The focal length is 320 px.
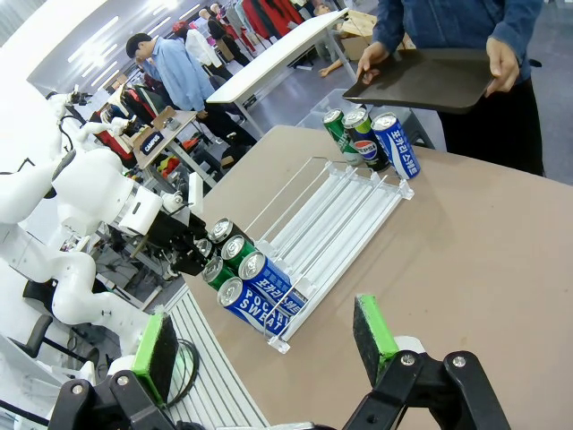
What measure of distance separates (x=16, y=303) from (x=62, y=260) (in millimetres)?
2285

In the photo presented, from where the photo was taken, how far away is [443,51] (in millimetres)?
677

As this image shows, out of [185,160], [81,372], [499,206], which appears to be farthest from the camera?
[185,160]

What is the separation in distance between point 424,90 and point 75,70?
15.278 ft

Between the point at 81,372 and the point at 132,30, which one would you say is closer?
the point at 81,372

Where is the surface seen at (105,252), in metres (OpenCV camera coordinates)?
(-2.027, 0.334, 3.227)

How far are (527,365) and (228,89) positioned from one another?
2.27 m

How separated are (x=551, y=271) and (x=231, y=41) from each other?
4955mm

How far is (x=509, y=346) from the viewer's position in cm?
33.0

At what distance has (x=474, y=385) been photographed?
3.17 inches

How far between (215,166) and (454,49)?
2835 millimetres

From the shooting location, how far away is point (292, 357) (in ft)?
1.72

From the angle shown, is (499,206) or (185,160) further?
(185,160)

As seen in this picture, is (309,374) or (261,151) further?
(261,151)

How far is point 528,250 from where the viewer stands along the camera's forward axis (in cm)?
38.8

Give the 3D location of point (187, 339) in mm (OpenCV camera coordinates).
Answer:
(-309, 363, 935)

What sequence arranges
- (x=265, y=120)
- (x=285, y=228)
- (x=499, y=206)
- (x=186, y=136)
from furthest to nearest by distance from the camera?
(x=186, y=136) > (x=265, y=120) > (x=285, y=228) > (x=499, y=206)

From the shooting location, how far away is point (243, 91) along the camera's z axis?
1.89m

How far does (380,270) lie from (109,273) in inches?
130.39

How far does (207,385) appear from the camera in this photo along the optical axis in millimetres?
772

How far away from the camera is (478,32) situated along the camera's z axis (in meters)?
0.58

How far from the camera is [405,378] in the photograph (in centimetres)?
8.9

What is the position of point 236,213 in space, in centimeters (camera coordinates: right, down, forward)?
(-14.5, -2.5, 93.2)
